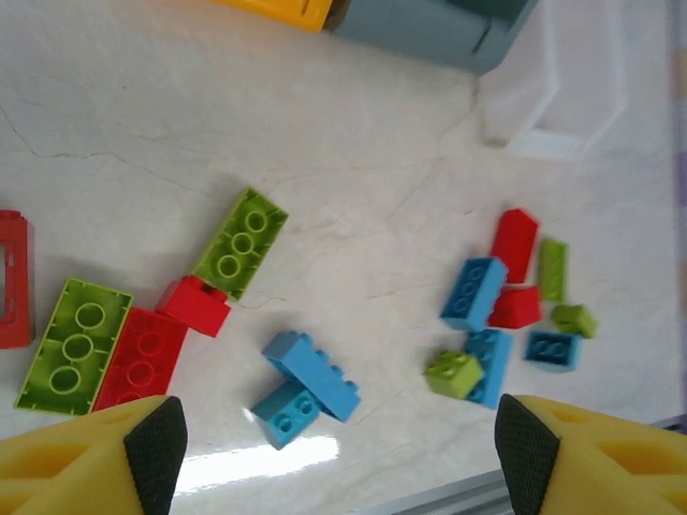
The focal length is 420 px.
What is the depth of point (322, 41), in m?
0.31
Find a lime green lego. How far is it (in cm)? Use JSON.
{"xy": [62, 381], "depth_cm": 20.1}
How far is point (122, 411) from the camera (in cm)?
8.0
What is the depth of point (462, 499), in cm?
36.0
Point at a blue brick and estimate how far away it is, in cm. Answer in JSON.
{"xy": [468, 308], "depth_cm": 34.0}
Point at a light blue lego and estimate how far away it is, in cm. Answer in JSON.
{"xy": [490, 346], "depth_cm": 35.1}
